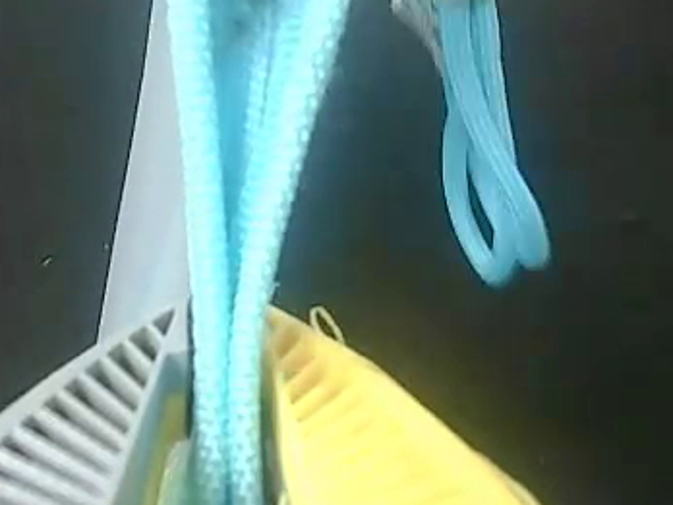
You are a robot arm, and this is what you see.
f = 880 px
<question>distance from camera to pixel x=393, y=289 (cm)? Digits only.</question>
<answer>29.3</answer>
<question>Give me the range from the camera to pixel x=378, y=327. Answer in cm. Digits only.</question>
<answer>28.7</answer>
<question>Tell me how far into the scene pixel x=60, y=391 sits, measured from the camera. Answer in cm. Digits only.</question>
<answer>11.0</answer>
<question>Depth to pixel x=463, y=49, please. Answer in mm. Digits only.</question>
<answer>167</answer>
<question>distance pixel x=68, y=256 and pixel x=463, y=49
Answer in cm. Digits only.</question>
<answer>20.0</answer>
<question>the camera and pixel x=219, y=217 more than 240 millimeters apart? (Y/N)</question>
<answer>N.</answer>
